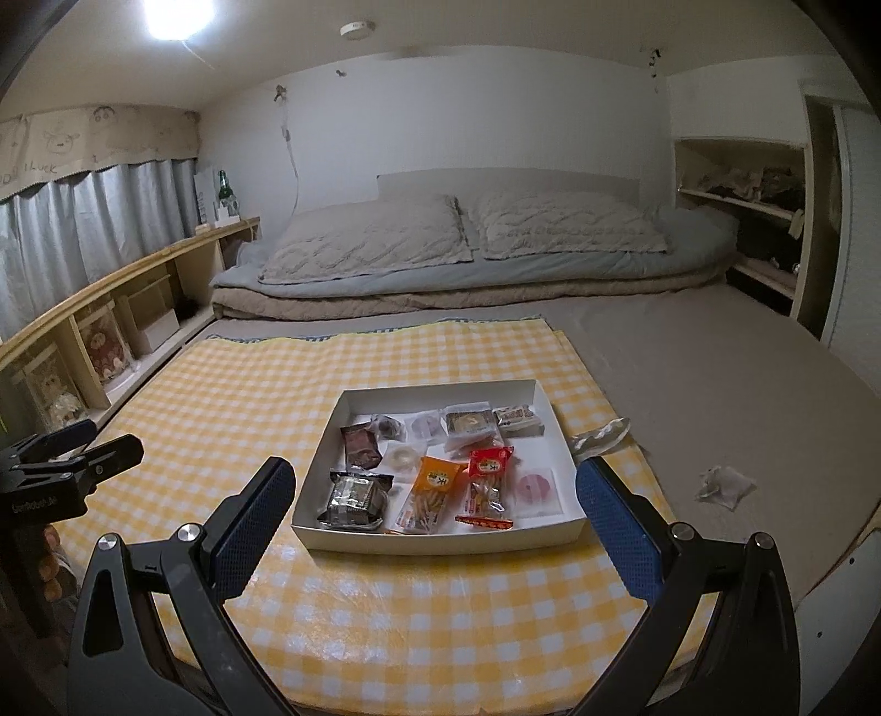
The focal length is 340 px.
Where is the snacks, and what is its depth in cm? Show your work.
Location: (435, 485)
Endpoints: (411, 488), (445, 502)
Size in pixels = √((445 − 411)² + (502 − 488)²) = 37 px
Real size ≈ 4.1 cm
Depth = focal length × real size ÷ size in pixels = 340 × 4.1 ÷ 37 = 37.7 cm
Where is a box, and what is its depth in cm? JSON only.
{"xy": [441, 537], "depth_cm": 29.1}
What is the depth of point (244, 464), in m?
0.441
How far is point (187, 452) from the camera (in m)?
0.454
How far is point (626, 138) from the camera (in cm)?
107.1
